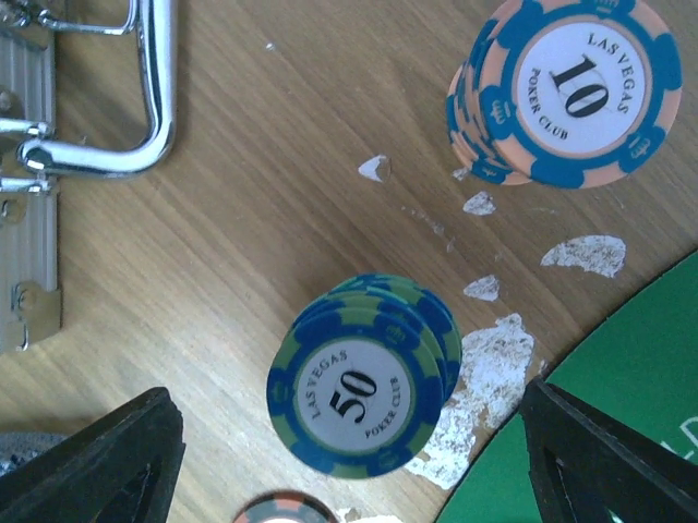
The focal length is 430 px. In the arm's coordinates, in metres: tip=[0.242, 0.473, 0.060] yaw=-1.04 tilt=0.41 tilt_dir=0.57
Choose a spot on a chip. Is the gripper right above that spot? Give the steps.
Chip: pixel (354, 389)
Going straight down, the gripper lands at: (352, 409)
Error right in the image ≈ 0.000 m
Error up in the image ≈ 0.004 m
Image right, in the arm's axes = (cos(yaw), sin(yaw)) = (cos(-1.04), sin(-1.04)) = (0.506, -0.862)
Image up, in the arm's axes = (-sin(yaw), cos(yaw)) = (0.862, 0.506)
Move = error right · image right + error up · image up = 0.000 · (0.506, -0.862) + 0.004 · (0.862, 0.506) = (0.003, 0.002) m
Target = tip + move = (0.242, 0.473) + (0.003, 0.002) = (0.245, 0.475) m
Distance to move = √(0.003² + 0.002²) = 0.004 m
Lined up (within 0.02 m)? 0.004 < 0.02, so yes
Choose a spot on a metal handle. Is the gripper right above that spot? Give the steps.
Metal handle: pixel (45, 157)
Going straight down, the gripper lands at: (352, 409)
Error right in the image ≈ -0.081 m
Error up in the image ≈ 0.061 m
Image right, in the arm's axes = (cos(yaw), sin(yaw)) = (cos(-1.04), sin(-1.04)) = (0.506, -0.862)
Image up, in the arm's axes = (-sin(yaw), cos(yaw)) = (0.862, 0.506)
Move = error right · image right + error up · image up = -0.081 · (0.506, -0.862) + 0.061 · (0.862, 0.506) = (0.012, 0.101) m
Target = tip + move = (0.242, 0.473) + (0.012, 0.101) = (0.254, 0.574) m
Distance to move = √(0.012² + 0.101²) = 0.102 m
Lined up (within 0.02 m)? 0.102 ≥ 0.02, so no
